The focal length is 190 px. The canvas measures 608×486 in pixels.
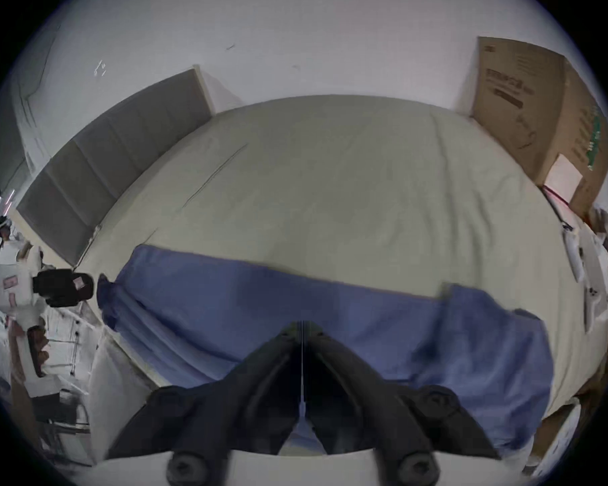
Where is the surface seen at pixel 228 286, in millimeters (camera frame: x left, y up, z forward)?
(93, -53, 218)

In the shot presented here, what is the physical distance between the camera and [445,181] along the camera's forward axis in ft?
0.914

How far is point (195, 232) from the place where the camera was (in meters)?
0.284

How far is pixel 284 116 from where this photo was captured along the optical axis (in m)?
0.574

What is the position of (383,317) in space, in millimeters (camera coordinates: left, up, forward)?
(-80, -75, 172)

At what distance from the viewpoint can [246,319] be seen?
191 mm

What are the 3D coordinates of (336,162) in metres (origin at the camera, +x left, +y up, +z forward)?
(-0.063, 0.154, 0.342)

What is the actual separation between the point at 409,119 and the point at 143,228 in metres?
0.804

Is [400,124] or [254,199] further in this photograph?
[400,124]

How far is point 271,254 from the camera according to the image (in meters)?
0.238

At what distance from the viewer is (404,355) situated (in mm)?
145

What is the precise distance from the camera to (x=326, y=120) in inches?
19.49

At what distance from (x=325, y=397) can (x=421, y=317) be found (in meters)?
0.150

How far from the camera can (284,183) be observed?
0.323 m

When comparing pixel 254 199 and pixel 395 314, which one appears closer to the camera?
pixel 395 314

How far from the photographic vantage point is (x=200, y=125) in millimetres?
857

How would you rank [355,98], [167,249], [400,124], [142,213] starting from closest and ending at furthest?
[167,249], [142,213], [400,124], [355,98]

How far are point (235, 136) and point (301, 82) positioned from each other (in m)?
0.581

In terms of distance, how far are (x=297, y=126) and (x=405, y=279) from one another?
0.502 meters

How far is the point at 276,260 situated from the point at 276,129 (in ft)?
1.488

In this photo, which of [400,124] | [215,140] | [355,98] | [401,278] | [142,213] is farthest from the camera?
[355,98]

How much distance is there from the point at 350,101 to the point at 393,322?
2.721 feet

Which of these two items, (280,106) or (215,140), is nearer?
(215,140)
